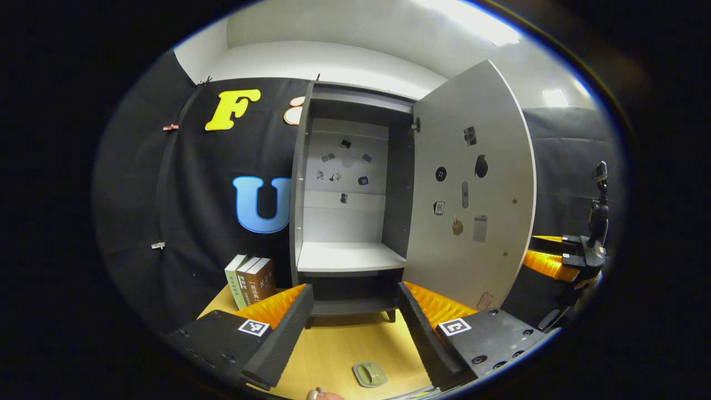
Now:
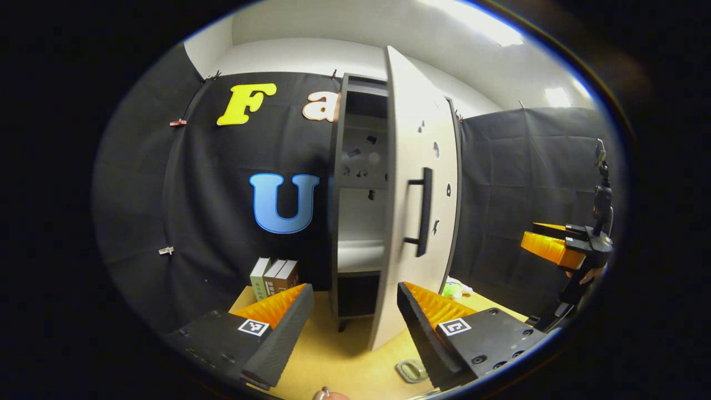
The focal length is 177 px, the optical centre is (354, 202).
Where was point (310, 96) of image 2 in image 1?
[291, 102]
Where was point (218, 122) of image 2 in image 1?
[206, 127]
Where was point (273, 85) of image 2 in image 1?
[258, 91]
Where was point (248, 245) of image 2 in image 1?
[230, 243]
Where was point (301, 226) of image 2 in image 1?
[280, 226]
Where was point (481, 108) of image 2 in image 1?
hidden
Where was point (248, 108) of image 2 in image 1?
[233, 113]
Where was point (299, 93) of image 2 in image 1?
[282, 98]
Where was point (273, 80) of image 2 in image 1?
[258, 86]
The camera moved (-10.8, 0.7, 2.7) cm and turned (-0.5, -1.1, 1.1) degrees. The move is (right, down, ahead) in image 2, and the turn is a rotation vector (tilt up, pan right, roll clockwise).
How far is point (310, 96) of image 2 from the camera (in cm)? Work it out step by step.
In image 1: (291, 102)
Lens distortion: too large to triangulate
Depth by eye ≈ 78.2 cm
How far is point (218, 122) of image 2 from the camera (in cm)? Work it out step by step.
In image 1: (206, 127)
Lens distortion: too large to triangulate
Depth by eye ≈ 58.6 cm
